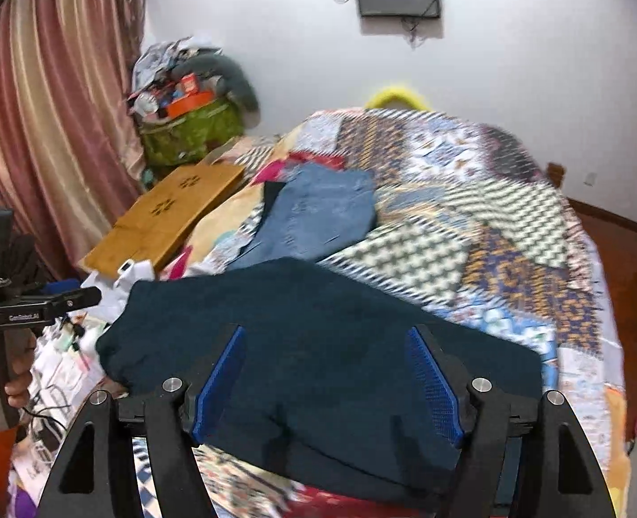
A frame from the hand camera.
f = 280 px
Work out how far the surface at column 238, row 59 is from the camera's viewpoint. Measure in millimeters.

1328 mm

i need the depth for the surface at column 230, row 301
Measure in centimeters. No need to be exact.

32 cm

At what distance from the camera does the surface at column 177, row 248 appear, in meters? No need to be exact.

0.62 m

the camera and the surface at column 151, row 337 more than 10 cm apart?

yes

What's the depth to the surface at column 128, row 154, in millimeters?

1392 mm

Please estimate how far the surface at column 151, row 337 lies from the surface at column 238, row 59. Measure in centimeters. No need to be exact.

170 cm

